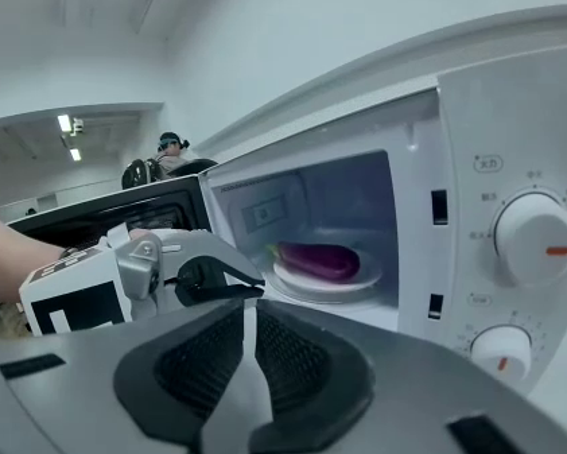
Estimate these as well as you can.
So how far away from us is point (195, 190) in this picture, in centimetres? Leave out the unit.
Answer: 32.6
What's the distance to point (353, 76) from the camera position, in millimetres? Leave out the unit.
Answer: 1054
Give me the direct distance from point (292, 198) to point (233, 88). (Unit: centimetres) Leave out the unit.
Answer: 154.9
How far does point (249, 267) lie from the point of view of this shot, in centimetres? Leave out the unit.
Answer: 20.4
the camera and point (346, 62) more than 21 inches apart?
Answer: Yes
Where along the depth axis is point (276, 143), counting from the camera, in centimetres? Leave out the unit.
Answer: 19.7
